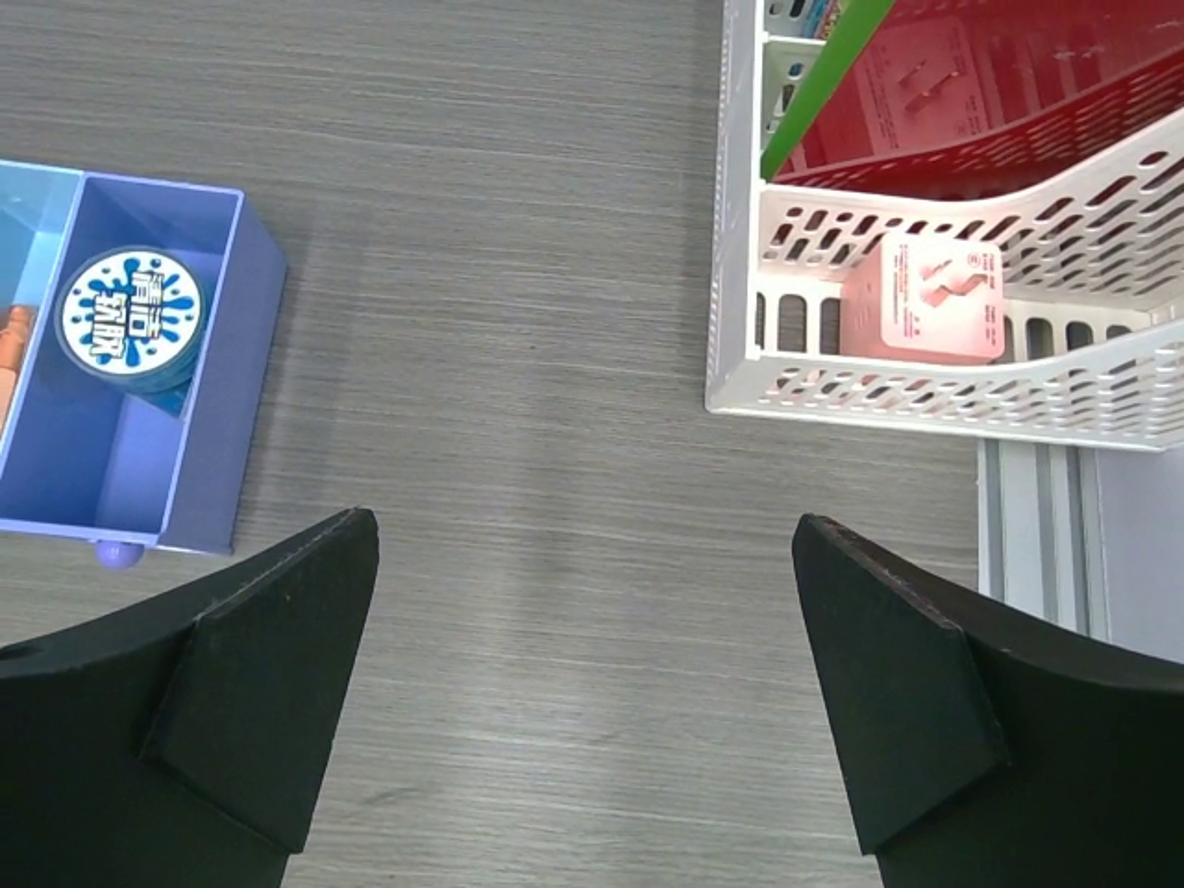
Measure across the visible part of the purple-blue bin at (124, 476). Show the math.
Physical size ~ 17.8 cm
Edges: (101, 560), (147, 180)
Size in pixels = sqrt((147 - 101)**2 + (560 - 180)**2) = 383 px
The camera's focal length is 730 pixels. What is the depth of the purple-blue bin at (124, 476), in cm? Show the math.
Depth = focal length * physical size / size in pixels = 730 * 17.8 / 383 = 33.9 cm
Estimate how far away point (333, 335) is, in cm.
39.6
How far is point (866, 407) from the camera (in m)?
0.366
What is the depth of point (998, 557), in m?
0.385
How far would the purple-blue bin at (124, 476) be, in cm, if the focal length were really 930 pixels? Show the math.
Depth = focal length * physical size / size in pixels = 930 * 17.8 / 383 = 43.2 cm
